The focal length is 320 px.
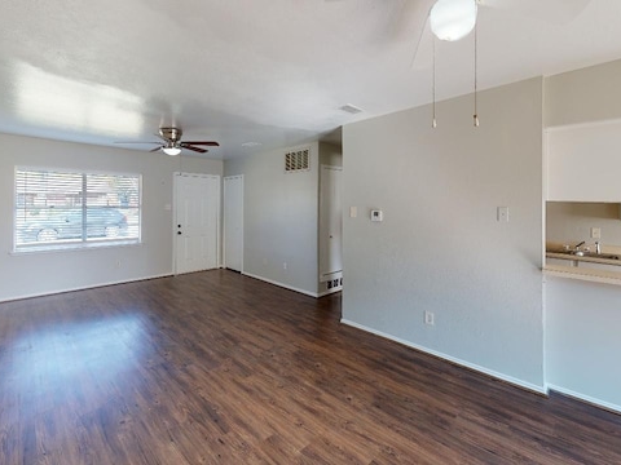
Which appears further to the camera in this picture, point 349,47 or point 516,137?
point 516,137

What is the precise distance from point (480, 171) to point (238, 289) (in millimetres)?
4153

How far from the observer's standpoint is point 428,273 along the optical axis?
318cm

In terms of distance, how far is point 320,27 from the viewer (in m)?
1.83

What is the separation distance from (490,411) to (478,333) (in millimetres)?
705

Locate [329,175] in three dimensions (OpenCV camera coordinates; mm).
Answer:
(317, -953, 5266)

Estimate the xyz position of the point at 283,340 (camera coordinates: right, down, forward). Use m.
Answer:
(-0.29, 1.18, 3.49)

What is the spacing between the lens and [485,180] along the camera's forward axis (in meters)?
2.76

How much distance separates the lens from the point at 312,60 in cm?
224

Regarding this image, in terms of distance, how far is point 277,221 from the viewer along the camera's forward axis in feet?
19.3

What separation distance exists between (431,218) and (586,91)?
148 centimetres

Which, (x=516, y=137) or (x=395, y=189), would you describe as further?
(x=395, y=189)

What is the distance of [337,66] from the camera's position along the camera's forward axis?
2.33m

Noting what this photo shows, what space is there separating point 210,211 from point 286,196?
7.48 ft

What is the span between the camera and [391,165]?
3457 millimetres

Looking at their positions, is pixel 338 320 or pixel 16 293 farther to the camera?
pixel 16 293

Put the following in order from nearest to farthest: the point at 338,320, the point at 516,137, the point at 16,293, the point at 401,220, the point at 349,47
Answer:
the point at 349,47 → the point at 516,137 → the point at 401,220 → the point at 338,320 → the point at 16,293

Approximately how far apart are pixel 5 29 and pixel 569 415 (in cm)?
442

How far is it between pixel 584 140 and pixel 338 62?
199cm

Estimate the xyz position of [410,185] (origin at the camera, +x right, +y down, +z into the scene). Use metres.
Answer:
(1.05, -0.49, 3.30)

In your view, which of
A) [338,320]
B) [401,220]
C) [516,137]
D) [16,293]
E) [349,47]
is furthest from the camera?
[16,293]

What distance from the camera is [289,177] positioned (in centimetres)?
558

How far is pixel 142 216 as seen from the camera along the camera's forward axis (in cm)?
608
